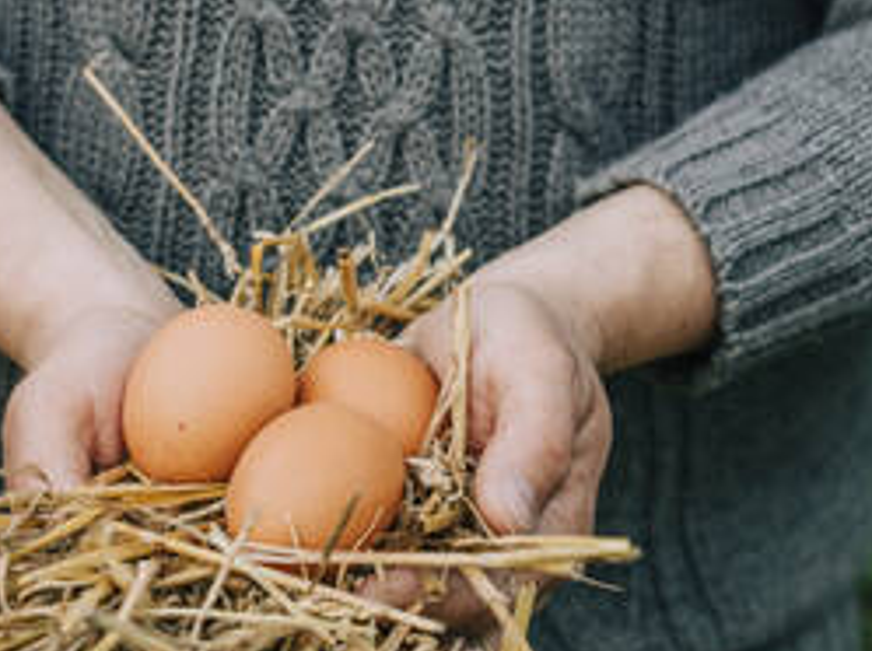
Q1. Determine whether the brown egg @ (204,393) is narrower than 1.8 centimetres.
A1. no

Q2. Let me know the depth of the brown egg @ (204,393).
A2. Somewhere near 72.6 centimetres.

